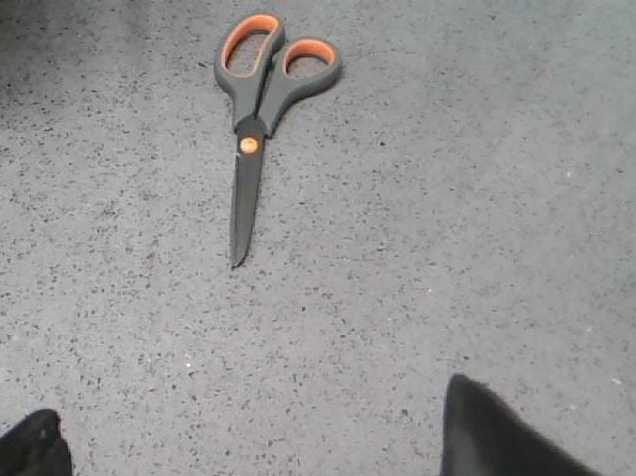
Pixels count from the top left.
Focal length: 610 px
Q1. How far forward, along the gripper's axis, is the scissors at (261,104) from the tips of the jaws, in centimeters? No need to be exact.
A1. 28 cm

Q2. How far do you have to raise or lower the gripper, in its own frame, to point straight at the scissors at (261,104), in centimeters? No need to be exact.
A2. up by 4 cm

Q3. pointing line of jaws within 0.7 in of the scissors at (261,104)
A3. no

